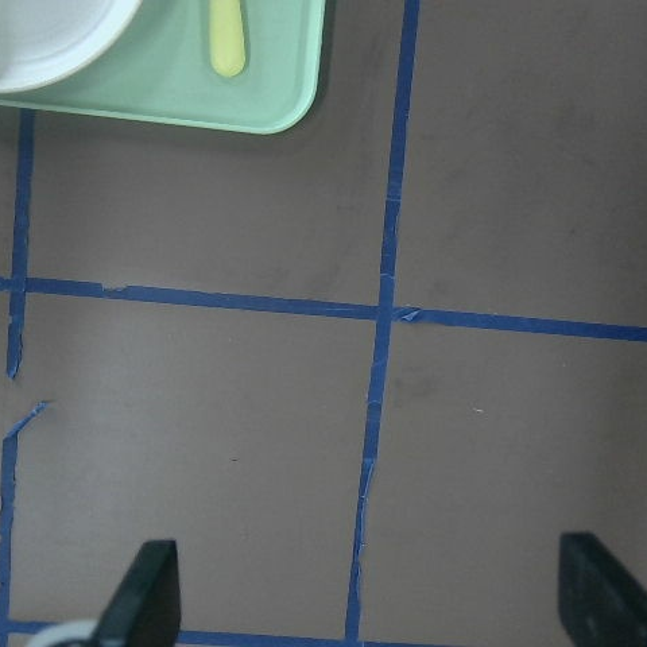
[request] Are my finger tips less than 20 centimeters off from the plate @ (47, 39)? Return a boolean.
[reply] False
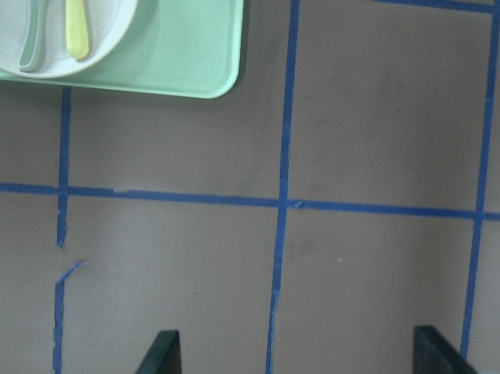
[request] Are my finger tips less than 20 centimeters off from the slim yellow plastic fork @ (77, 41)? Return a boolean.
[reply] False
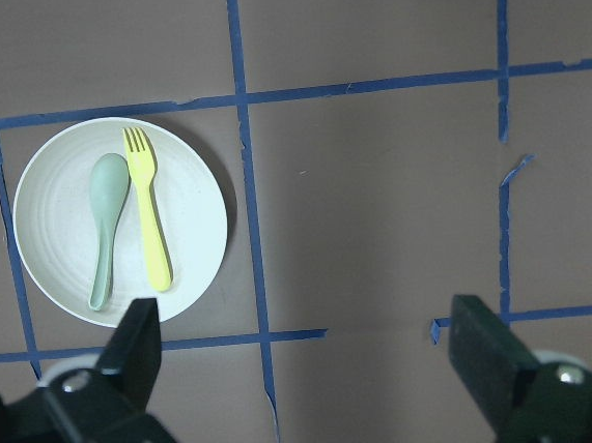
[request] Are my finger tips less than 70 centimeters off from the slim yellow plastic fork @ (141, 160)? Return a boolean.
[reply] True
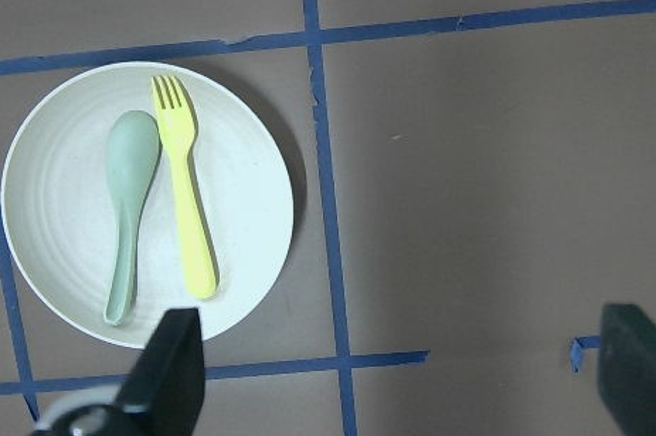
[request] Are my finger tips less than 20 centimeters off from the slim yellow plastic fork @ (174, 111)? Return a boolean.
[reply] False
